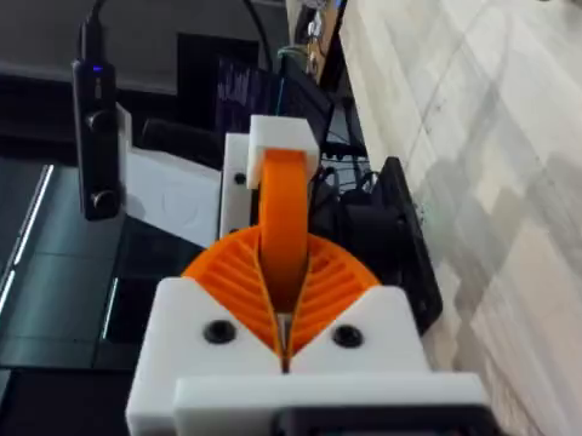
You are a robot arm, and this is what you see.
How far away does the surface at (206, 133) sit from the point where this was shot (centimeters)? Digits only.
35.6
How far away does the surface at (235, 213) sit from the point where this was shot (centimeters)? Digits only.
28.6
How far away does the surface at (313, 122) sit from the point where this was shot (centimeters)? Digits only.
100.5
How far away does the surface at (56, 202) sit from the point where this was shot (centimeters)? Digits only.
366.1
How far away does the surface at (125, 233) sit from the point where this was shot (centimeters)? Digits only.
373.0
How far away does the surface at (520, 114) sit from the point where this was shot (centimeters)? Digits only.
30.8
